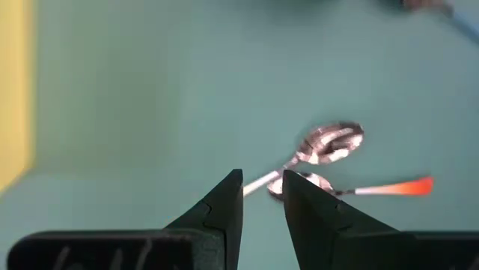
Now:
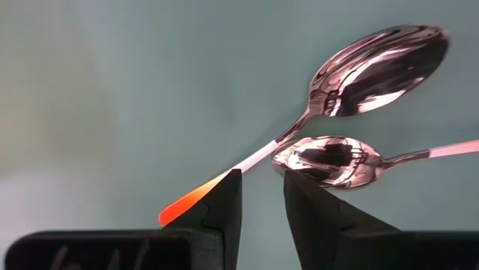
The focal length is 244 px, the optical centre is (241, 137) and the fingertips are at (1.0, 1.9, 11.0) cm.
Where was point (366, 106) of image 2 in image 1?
[330, 158]
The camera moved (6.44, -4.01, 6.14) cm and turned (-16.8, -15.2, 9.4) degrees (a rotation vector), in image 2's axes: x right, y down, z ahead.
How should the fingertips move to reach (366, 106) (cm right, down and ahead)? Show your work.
Match in image 1: (330, 158)
Lens distortion: small
With the camera's turn undone = (330, 158) rotated by (16.8, 15.2, -9.4) degrees = (414, 59)
Disparity in x = 414 - 366 = 48 px
Pixels from centre = 414 - 241 = 173 px
Depth = (focal length × move right - pixels from centre × move ahead) / disparity = (244 × 6.44 - 173 × 6.14) / 48 = (1571.36 - 1062.22) / 48 = 509.14 / 48 = 10.6 cm
Right of the camera = (x - centre x) × depth / focal length = (366 - 241) × 10.6 / 244 = 5.4 cm
Down from the camera = (y - centre y) × depth / focal length = (106 - 137) × 10.6 / 244 = -1.3 cm
Offset = (right, down, depth) - fingertips = (5.4, -1.3, 10.6) - (1.0, 1.9, 11.0) = (4.4, -3.2, -0.4) cm
Between the fingers? no
